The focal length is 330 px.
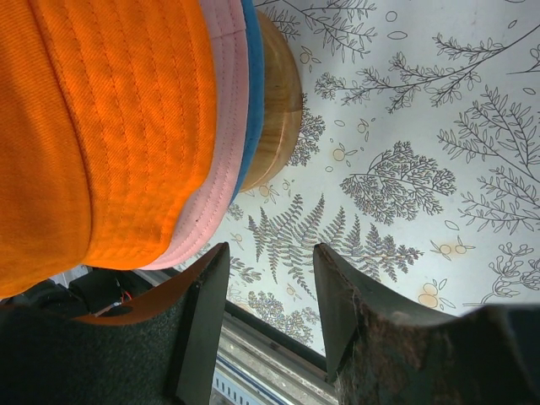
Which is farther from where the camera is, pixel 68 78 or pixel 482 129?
pixel 482 129

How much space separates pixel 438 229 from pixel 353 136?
84mm

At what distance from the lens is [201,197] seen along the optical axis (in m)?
0.188

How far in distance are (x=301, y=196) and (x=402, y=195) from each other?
0.268 feet

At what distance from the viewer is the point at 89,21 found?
0.107 meters

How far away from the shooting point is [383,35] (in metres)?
0.197

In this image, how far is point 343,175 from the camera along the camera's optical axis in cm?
24.3

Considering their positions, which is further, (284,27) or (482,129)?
(284,27)

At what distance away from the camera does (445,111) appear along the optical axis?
191 millimetres

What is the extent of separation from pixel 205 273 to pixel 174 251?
0.122 m

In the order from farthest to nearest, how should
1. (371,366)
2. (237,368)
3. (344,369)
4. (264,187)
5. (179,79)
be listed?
(237,368)
(264,187)
(179,79)
(344,369)
(371,366)

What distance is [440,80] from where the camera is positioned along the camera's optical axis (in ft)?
0.614

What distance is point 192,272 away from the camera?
107 millimetres

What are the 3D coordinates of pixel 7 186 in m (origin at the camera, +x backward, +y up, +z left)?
(-0.110, 0.007, 0.089)

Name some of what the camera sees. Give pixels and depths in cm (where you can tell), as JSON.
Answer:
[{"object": "pink brim", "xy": [230, 139]}, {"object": "orange hat", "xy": [110, 126], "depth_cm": 12.4}]

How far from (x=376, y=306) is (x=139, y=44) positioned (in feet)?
0.383

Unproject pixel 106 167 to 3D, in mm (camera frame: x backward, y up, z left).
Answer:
(-132, 16, 67)

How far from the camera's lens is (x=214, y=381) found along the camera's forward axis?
1.513ft
